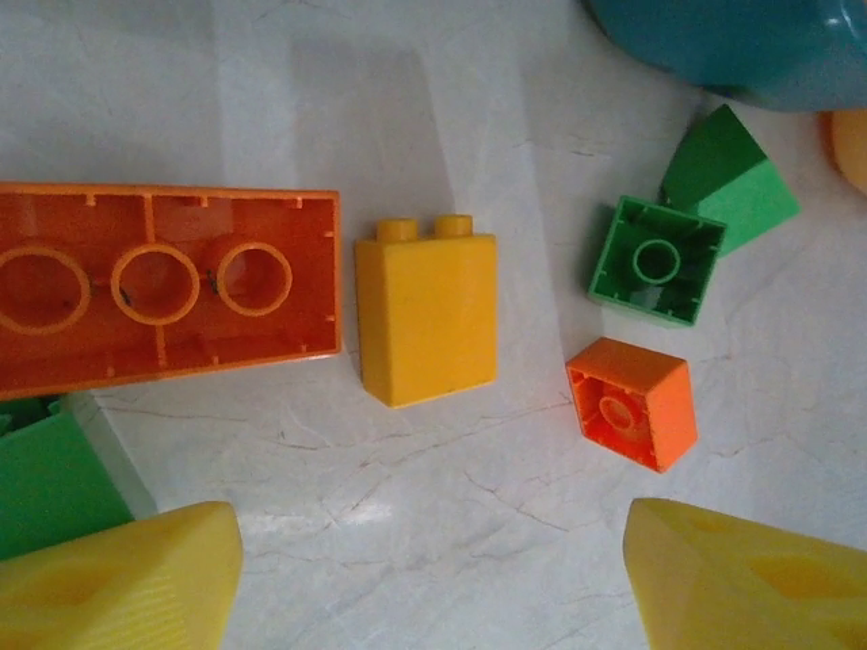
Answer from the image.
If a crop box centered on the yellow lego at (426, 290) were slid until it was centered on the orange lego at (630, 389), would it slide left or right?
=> Right.
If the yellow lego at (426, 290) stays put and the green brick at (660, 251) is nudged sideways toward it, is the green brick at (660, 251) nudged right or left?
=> Left.
